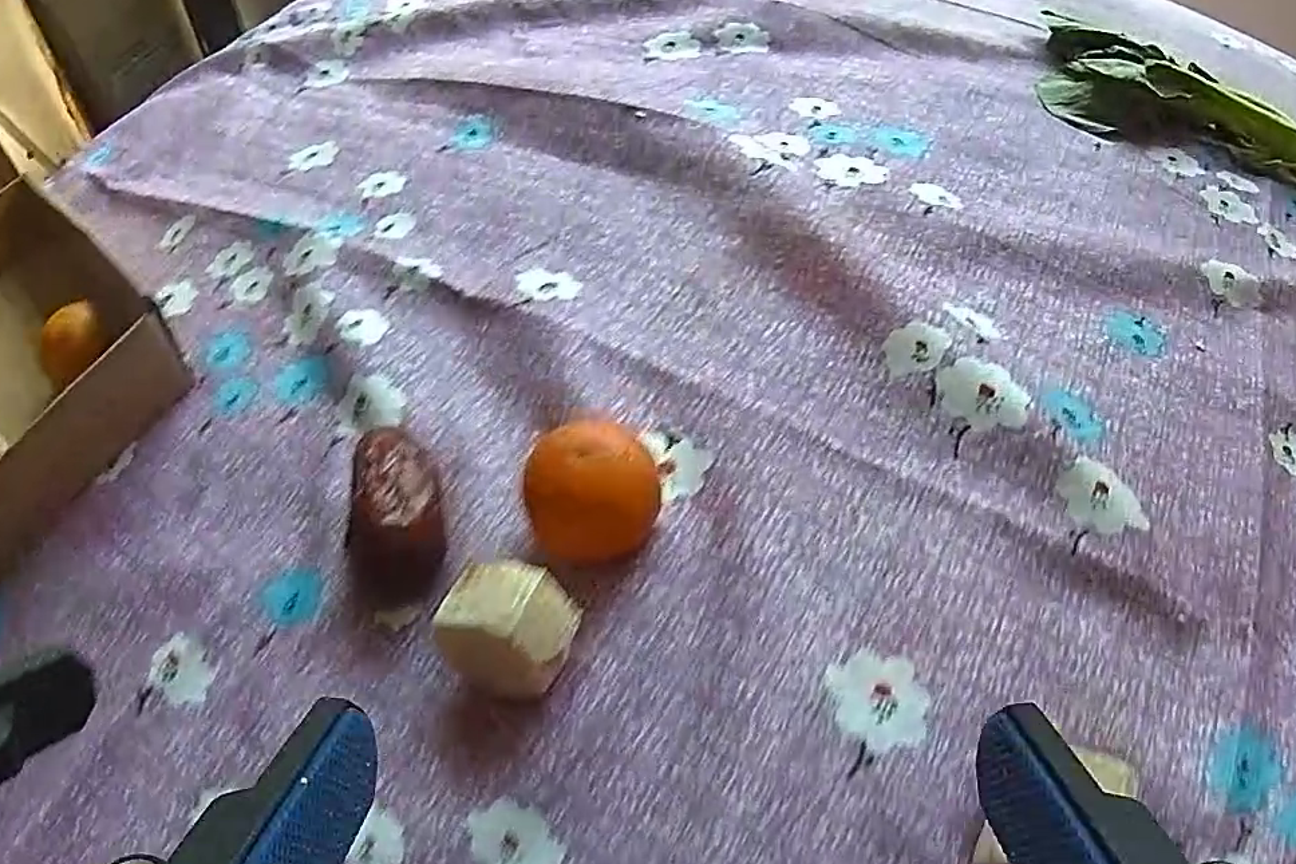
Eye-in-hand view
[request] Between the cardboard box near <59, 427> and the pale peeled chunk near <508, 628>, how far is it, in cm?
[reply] Around 17.2 cm.
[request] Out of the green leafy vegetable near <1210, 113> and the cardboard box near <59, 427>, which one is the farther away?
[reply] The green leafy vegetable.
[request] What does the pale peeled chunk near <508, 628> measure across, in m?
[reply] Around 0.029 m.
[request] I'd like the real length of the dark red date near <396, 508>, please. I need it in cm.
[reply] Around 4.7 cm.
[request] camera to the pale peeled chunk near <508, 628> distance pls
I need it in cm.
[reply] Around 16.4 cm.
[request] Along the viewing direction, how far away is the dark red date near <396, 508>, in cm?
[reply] Around 18.7 cm.
